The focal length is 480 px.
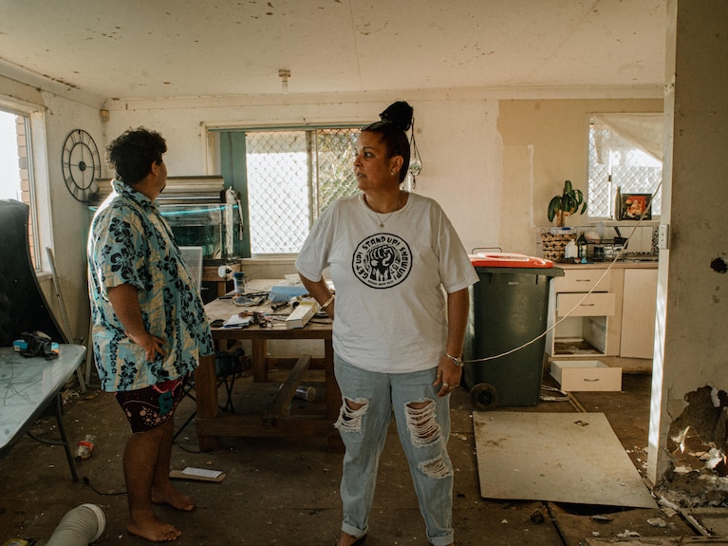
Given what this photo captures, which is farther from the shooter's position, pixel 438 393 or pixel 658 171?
pixel 658 171

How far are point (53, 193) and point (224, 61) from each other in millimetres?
1941

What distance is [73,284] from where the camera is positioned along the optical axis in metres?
4.40

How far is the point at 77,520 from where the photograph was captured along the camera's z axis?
77.5 inches

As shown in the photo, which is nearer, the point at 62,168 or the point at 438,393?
the point at 438,393

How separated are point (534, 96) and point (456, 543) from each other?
4.07 meters

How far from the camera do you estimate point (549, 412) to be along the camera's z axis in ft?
11.4

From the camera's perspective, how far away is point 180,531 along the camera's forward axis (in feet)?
7.10

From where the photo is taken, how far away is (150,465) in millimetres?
2029

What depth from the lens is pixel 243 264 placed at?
194 inches

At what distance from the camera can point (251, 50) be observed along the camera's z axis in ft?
11.5

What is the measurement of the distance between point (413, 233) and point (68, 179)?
397cm

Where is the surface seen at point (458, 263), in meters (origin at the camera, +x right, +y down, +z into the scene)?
(0.34, -0.03, 1.72)

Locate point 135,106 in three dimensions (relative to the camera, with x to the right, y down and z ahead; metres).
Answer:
(-2.33, -1.69, 4.85)

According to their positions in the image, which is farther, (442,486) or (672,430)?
(672,430)

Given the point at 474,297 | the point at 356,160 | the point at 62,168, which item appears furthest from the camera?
the point at 62,168

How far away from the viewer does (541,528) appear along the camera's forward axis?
218cm

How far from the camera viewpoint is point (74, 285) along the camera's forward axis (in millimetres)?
4408

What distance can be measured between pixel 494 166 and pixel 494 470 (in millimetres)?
3028

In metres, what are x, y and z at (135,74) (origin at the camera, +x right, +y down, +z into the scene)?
(-1.92, -1.67, 4.01)

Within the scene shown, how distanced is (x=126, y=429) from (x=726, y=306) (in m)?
3.63

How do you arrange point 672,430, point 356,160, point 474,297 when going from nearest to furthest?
point 356,160, point 672,430, point 474,297

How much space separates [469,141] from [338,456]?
128 inches
